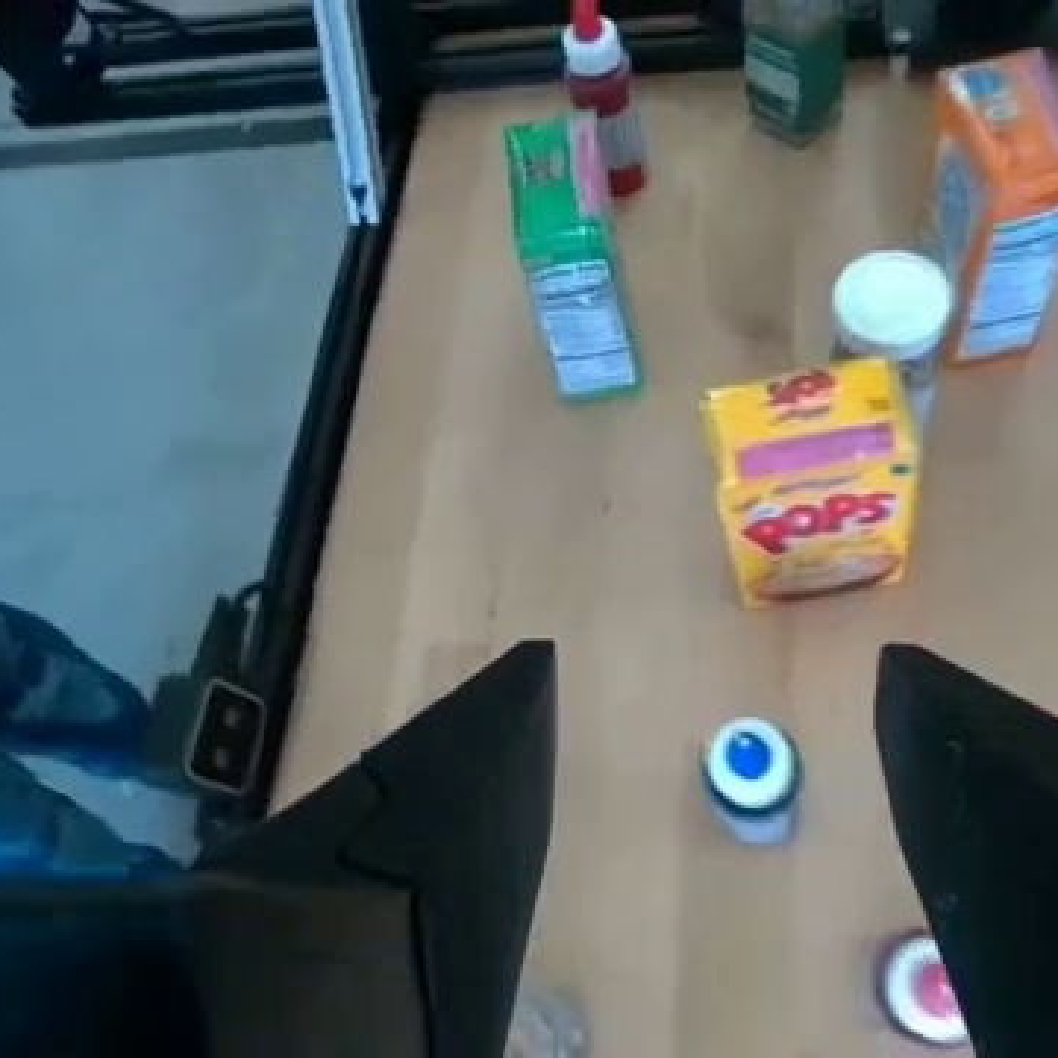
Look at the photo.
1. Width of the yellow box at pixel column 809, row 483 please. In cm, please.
Approx. 7.1cm.
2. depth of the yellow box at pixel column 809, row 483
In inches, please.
Approx. 13.4in.
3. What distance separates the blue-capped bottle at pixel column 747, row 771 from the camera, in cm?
Approx. 30.9cm.
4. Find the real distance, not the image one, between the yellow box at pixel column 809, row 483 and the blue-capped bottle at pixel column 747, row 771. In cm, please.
Approx. 10.3cm.
